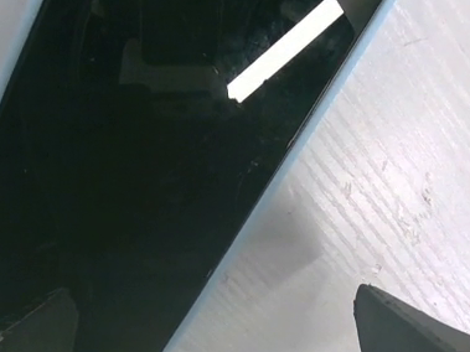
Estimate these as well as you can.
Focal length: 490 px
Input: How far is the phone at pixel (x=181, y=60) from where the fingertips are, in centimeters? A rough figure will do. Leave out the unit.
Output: 7
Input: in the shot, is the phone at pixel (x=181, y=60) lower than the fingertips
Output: no
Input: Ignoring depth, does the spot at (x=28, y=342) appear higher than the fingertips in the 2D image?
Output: no
